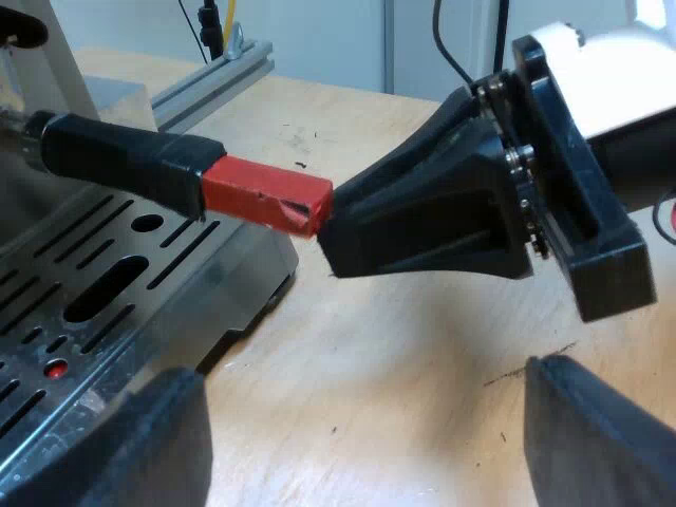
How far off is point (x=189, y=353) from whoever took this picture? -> 33.0cm
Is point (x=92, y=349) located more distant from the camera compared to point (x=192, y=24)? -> no
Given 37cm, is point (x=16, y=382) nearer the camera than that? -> yes
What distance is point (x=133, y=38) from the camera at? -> 125.8cm
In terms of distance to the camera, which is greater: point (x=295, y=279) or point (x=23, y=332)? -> point (x=295, y=279)
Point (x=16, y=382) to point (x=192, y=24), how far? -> 104.9cm
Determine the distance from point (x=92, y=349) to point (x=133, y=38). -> 111.1cm
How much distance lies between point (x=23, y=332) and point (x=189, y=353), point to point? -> 7.9cm
